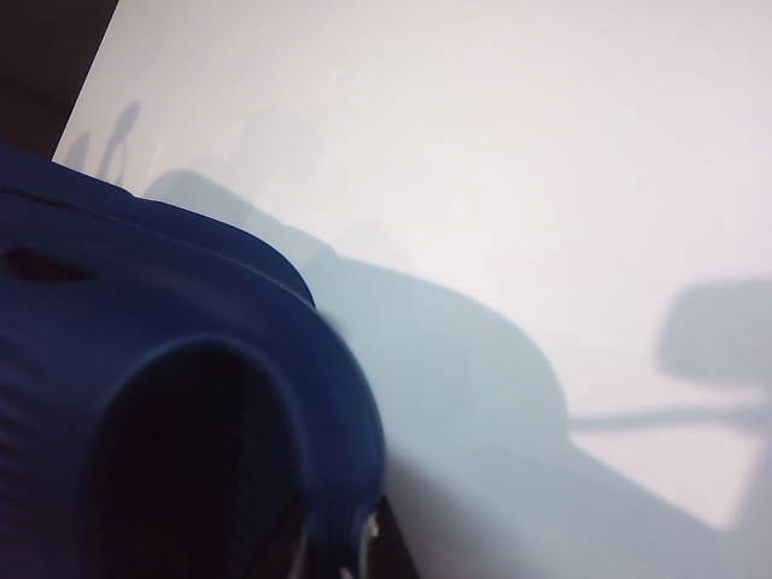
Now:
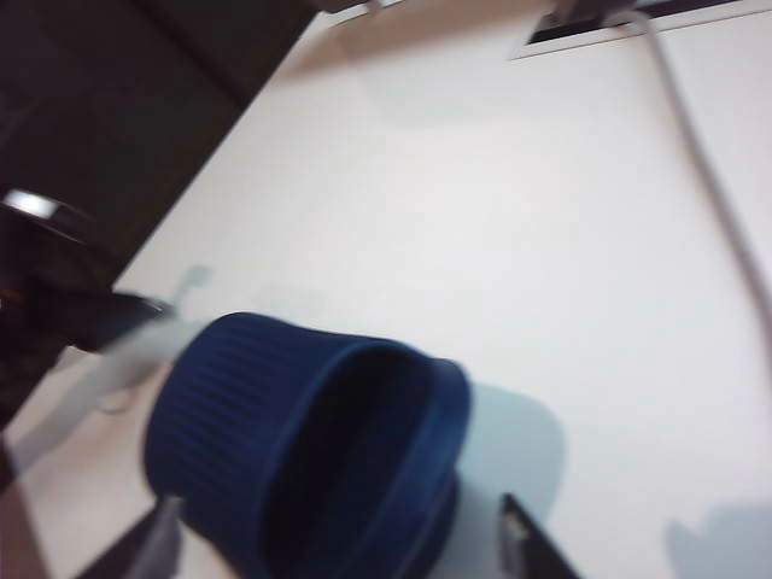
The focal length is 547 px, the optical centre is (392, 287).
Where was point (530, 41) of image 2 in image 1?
out of view
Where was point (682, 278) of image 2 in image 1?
out of view
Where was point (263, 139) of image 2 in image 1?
out of view
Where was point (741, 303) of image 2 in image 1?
out of view
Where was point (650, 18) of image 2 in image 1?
out of view
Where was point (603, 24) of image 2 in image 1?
out of view
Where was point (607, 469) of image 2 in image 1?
[678, 240]
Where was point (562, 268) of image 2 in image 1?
out of view
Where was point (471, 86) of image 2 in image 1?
out of view
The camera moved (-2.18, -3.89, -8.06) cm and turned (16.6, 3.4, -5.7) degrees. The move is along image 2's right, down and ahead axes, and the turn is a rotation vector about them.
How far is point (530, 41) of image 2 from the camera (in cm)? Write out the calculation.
In image 1: out of view, so can't triangulate
Depth ≈ 47.7 cm
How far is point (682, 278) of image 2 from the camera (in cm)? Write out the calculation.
In image 1: out of view, so can't triangulate
Depth ≈ 27.1 cm
